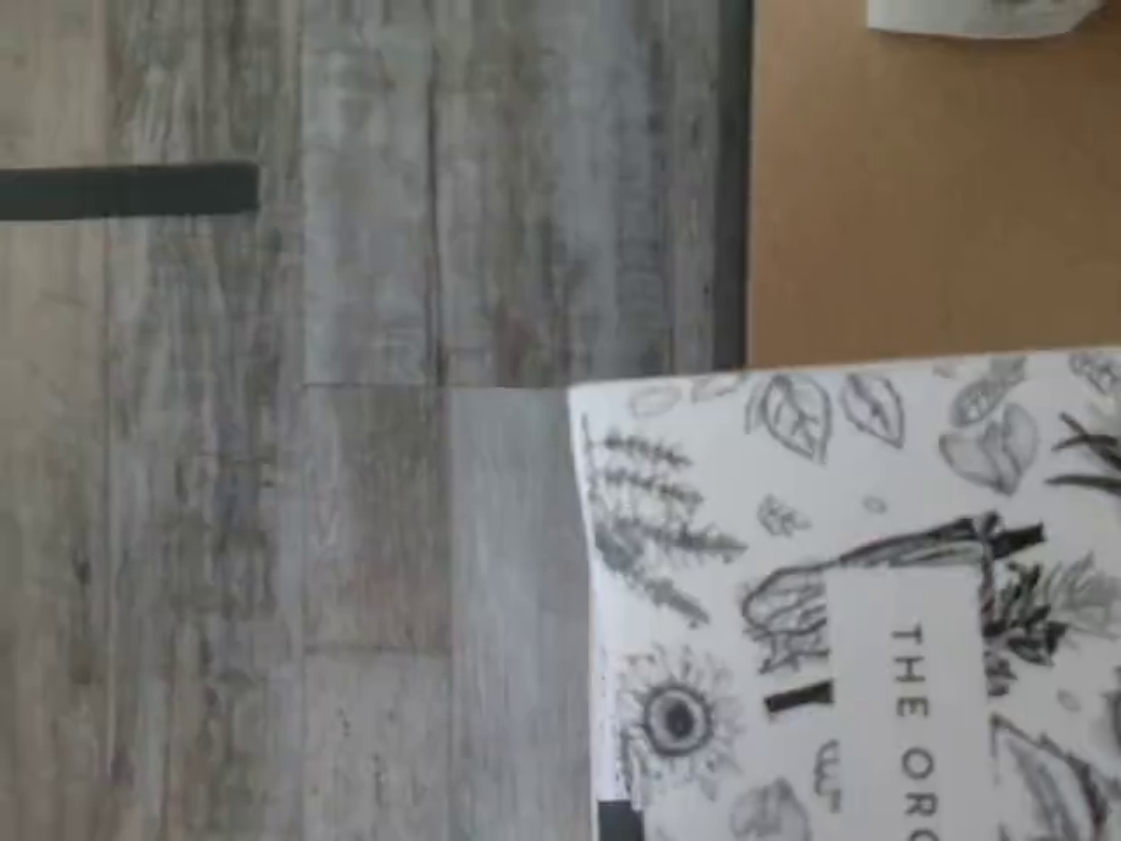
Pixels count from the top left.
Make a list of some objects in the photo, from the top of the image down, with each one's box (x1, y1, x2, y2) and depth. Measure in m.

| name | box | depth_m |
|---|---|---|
| brown cardboard box | [750, 0, 1121, 364] | 0.308 |
| black strip | [0, 163, 259, 221] | 0.385 |

